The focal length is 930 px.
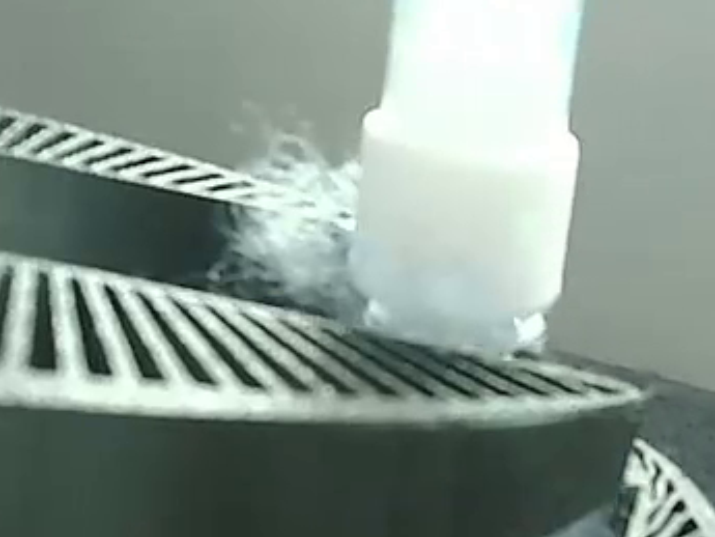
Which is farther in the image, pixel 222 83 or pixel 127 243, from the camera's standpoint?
pixel 222 83

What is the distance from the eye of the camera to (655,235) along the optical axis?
1.527ft

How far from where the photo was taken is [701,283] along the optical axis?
1.510 ft

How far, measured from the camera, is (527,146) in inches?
3.35

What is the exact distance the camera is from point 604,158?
1.534 feet

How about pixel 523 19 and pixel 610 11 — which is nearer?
pixel 523 19

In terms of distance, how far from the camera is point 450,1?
0.081 meters

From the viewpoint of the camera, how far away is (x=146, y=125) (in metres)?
0.614

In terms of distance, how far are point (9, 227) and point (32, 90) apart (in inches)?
23.42

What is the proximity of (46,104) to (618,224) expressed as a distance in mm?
397

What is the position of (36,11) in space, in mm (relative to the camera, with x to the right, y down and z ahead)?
(-207, -167, 633)

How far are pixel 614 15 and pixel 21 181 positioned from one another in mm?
394

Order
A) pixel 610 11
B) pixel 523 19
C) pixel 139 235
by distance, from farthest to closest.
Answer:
pixel 610 11 > pixel 139 235 > pixel 523 19

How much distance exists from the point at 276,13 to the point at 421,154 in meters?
0.477

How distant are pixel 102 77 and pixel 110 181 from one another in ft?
1.796

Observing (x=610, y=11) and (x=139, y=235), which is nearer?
(x=139, y=235)

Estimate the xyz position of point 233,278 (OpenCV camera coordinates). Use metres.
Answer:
(-0.015, 0.001, 0.113)

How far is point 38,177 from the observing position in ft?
0.332

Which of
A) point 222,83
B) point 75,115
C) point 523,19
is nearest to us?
point 523,19

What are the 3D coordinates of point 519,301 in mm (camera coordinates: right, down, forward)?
(16, 3, 90)

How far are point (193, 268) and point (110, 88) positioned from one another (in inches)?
21.22

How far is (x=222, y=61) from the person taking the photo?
569 millimetres

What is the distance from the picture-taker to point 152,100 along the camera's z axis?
0.606m
